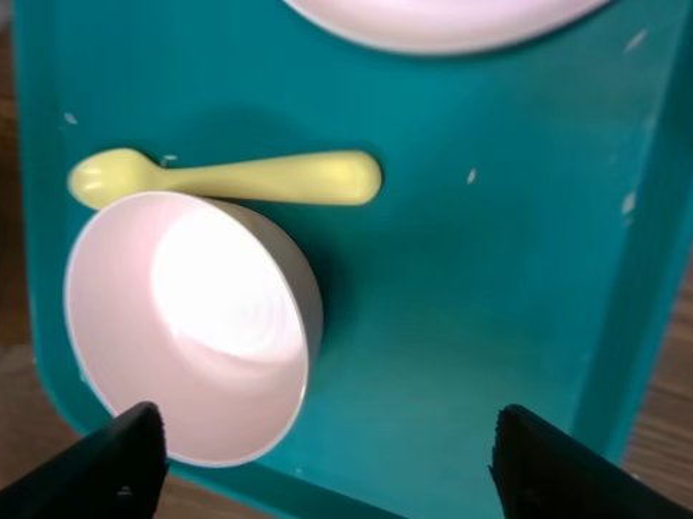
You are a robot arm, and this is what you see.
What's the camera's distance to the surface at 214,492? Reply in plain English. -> Close to 27.3 cm.
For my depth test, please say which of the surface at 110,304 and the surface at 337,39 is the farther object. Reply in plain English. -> That would be the surface at 110,304.
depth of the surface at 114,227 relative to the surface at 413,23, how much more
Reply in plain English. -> Roughly 2.8 cm.
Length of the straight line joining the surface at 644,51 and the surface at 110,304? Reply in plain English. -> It comes to 24.0 cm.
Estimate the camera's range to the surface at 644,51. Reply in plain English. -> It's 16.0 cm away.
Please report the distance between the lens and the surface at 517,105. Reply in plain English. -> Roughly 17.6 cm.
